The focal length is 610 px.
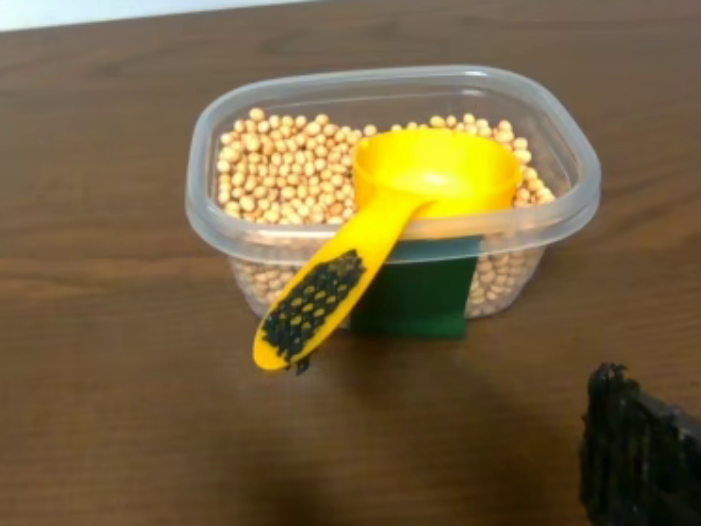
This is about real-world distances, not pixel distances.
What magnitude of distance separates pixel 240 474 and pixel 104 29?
1.474ft

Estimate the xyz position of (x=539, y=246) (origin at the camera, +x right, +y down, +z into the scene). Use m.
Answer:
(0.071, -0.007, 0.246)

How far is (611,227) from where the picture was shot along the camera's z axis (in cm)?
32.9

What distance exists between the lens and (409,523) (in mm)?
217

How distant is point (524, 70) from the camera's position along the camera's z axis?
45.0 cm

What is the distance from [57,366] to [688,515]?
24.4 cm

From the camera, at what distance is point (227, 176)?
0.26 metres

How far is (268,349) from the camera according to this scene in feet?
0.53

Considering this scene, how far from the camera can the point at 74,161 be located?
36.9cm

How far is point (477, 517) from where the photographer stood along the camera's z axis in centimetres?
22.0

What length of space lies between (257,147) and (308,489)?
14.5 centimetres

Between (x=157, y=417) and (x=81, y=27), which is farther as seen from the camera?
(x=81, y=27)

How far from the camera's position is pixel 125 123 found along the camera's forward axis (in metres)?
0.40

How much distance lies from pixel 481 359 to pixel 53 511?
17.7 centimetres

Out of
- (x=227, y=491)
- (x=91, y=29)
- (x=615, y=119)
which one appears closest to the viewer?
(x=227, y=491)

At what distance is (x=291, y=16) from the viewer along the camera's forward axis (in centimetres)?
52.9

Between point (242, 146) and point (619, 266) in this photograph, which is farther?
point (619, 266)

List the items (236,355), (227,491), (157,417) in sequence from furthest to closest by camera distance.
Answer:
(236,355) > (157,417) > (227,491)

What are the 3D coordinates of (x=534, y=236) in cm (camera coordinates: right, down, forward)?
(6.2, -0.9, 22.2)

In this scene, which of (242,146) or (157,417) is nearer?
(157,417)

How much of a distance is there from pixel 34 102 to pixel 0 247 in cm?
16.5

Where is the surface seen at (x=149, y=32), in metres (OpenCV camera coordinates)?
(-0.176, -0.202, 0.510)

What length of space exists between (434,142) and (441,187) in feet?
0.07
